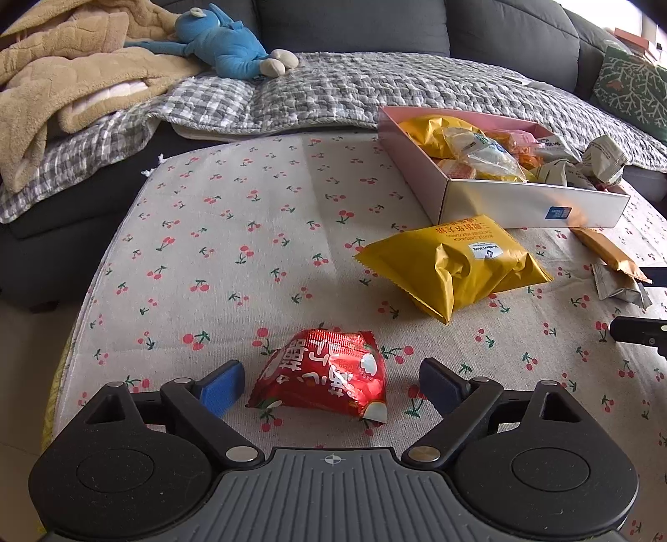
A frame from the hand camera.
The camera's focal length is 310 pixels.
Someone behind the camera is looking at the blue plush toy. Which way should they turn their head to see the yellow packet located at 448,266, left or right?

right

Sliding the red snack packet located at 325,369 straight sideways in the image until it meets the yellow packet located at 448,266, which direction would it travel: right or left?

right

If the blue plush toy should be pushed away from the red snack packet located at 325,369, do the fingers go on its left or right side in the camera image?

right

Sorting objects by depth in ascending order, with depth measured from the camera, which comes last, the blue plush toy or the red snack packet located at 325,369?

the blue plush toy

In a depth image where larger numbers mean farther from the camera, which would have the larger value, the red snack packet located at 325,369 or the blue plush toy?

the blue plush toy

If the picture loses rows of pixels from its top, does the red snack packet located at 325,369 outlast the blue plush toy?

yes

